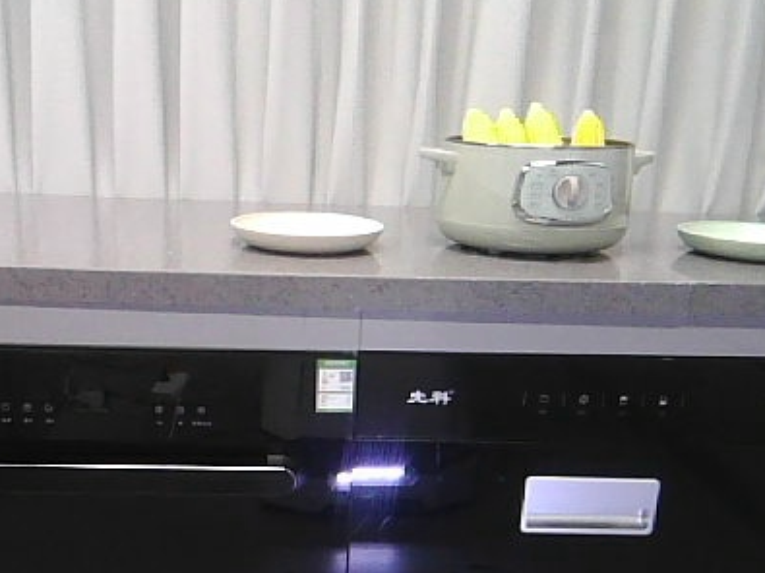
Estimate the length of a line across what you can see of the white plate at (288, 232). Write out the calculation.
Real span ~ 17.4 cm
Edges: (237, 232), (380, 232)
Apparent span = 380 - 237 = 143 px
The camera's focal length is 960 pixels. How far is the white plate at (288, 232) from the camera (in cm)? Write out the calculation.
Depth = focal length * real span / apparent span = 960 * 17.4 / 143 = 116.8 cm
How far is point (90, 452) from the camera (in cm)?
112.2
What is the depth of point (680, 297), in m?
1.069
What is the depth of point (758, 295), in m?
1.074
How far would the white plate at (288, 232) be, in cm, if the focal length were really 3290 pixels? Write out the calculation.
Depth = focal length * real span / apparent span = 3290 * 17.4 / 143 = 400.3 cm
